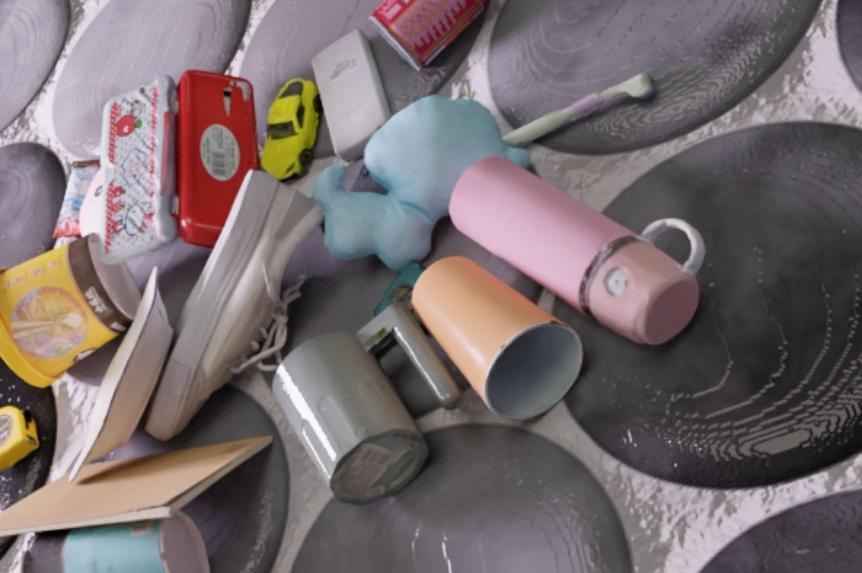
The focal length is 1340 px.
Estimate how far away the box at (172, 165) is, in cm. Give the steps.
Edge pixels: (192, 70), (193, 246)
Actual size ≈ 16.1 cm
Apparent size = √((193 − 192)² + (246 − 70)²) = 176 px
Depth = focal length × actual size ÷ apparent size = 1340 × 16.1 ÷ 176 = 122.6 cm
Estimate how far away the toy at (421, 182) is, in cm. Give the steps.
Edge pixels: (329, 252), (491, 112)
Actual size ≈ 16.9 cm
Apparent size = √((491 − 329)² + (252 − 112)²) = 214 px
Depth = focal length × actual size ÷ apparent size = 1340 × 16.9 ÷ 214 = 105.8 cm
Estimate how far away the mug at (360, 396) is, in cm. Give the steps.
Edge pixels: (318, 335), (405, 486)
Actual size ≈ 12.8 cm
Apparent size = √((405 − 318)² + (486 − 335)²) = 174 px
Depth = focal length × actual size ÷ apparent size = 1340 × 12.8 ÷ 174 = 98.6 cm
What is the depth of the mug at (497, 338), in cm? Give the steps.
Edge pixels: (414, 284), (567, 393)
Actual size ≈ 13.4 cm
Apparent size = √((567 − 414)² + (393 − 284)²) = 188 px
Depth = focal length × actual size ÷ apparent size = 1340 × 13.4 ÷ 188 = 95.5 cm
